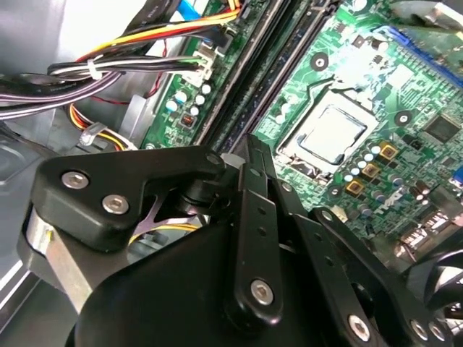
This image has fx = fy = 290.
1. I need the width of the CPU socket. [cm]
6.5 cm
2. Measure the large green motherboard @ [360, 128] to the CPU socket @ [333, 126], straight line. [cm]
1.9 cm
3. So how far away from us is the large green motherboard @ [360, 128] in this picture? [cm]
20.3 cm
